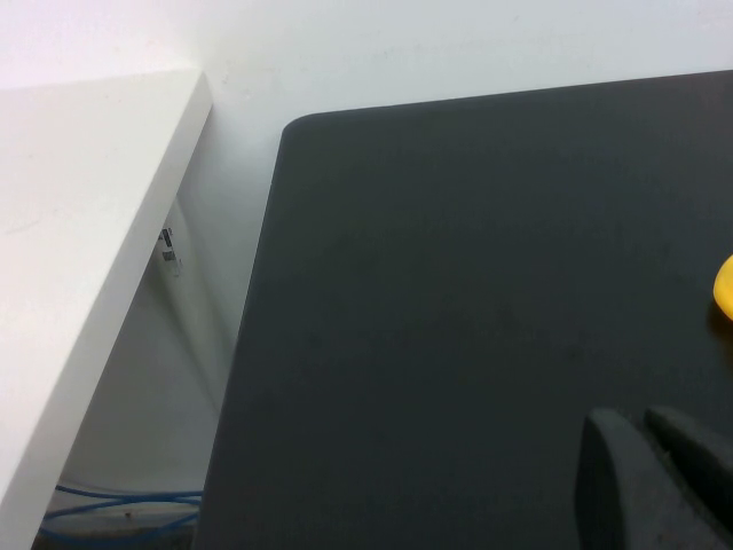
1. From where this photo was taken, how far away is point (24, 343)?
404 mm
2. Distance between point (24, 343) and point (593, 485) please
376 mm
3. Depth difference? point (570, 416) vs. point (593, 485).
255 mm
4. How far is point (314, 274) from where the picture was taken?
476 mm
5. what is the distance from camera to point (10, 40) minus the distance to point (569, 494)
323 mm
